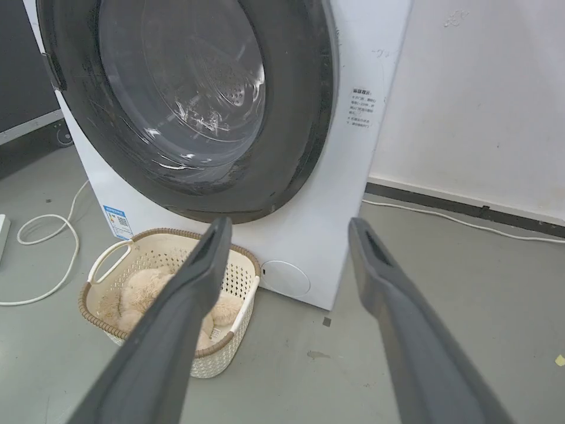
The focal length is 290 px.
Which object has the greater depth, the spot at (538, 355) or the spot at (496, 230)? The spot at (496, 230) is further away.
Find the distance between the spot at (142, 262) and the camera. Maybe 63.0 centimeters.
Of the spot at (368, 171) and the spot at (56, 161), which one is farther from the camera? The more distant is the spot at (56, 161).
